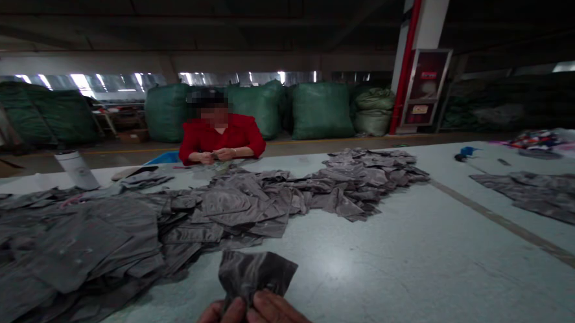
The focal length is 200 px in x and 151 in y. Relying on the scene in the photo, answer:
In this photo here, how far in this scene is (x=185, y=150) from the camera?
113.5 centimetres

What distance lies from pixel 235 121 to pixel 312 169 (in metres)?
0.60

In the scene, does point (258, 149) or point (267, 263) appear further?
point (258, 149)

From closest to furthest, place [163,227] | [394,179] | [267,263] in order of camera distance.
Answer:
[267,263], [163,227], [394,179]

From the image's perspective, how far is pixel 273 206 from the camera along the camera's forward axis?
0.64 metres

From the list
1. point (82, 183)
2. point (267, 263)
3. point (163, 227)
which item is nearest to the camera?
point (267, 263)

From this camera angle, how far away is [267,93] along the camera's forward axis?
443.8cm

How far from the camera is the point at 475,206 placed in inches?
24.48

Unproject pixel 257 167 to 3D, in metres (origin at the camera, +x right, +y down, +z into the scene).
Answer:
(-0.155, 0.042, 1.069)

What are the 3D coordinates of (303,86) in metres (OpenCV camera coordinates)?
(0.406, -2.420, 4.724)

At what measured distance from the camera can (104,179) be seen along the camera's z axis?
3.413ft

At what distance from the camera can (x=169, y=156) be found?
205.8 cm

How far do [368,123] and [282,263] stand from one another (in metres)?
5.33

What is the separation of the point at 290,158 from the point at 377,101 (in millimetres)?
4484

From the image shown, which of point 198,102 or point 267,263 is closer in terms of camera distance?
point 267,263

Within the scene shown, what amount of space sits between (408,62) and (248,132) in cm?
474.1

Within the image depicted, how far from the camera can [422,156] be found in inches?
44.22

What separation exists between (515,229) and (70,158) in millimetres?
1609

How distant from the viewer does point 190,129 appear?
117.5cm

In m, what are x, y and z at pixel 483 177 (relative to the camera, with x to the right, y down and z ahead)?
(0.891, 0.096, 0.833)

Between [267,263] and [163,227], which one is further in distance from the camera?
[163,227]

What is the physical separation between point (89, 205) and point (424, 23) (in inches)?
218.11

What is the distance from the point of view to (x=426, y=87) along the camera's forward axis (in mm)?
4507
